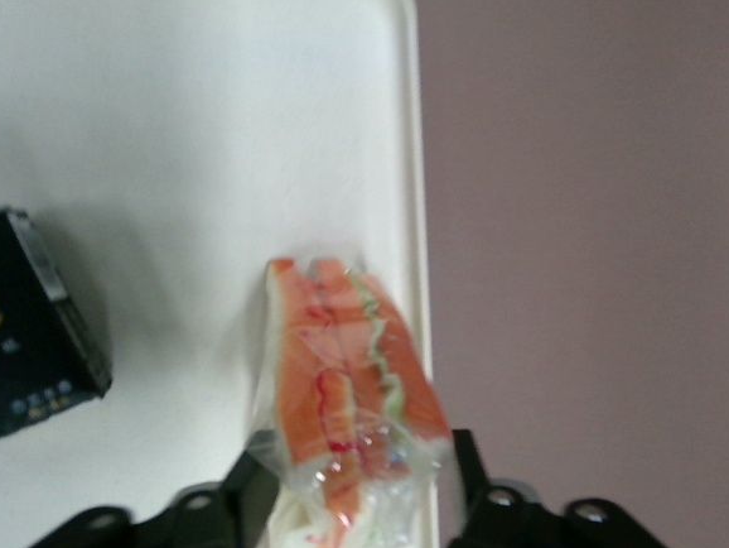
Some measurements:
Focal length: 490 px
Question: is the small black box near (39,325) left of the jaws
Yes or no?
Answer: Yes.

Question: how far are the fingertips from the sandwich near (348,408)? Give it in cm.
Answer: I'd put it at 2.8 cm.

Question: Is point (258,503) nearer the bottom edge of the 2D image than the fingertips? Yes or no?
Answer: Yes.

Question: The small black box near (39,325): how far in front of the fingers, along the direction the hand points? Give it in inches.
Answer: 0.4 in ahead.

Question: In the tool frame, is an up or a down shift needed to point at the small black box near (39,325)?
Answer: It's up in the gripper's frame.

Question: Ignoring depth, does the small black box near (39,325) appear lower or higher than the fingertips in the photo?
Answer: The small black box near (39,325) is higher in the photo.

